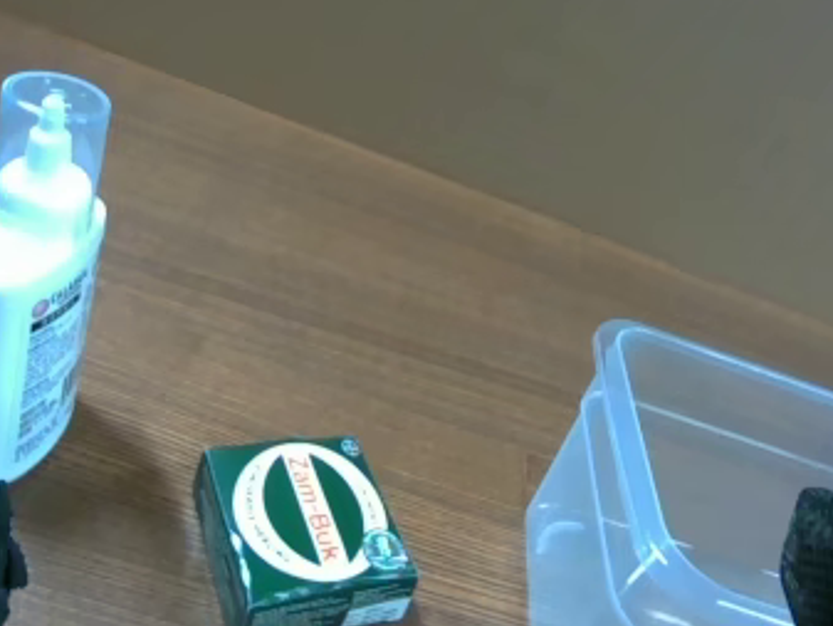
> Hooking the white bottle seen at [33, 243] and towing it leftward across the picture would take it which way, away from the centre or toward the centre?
away from the centre
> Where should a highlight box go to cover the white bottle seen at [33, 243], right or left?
left
